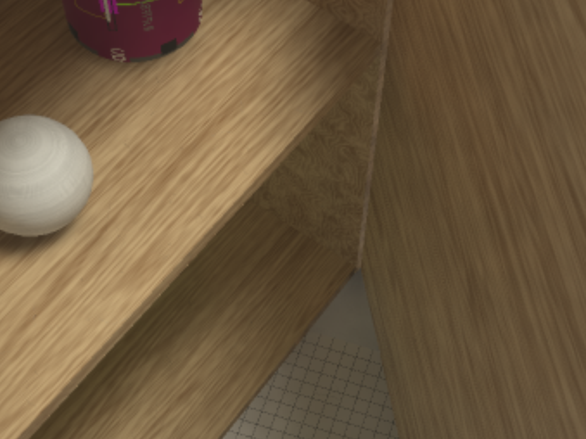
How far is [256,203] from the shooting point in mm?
879

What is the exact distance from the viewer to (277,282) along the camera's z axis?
2.772 feet

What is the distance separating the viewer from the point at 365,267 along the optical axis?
0.834 meters

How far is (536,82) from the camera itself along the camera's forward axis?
15.14 inches

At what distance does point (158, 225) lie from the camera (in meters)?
0.569

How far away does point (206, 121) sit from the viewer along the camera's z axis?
603 millimetres

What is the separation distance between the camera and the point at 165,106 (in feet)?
1.995

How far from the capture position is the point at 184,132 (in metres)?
0.599
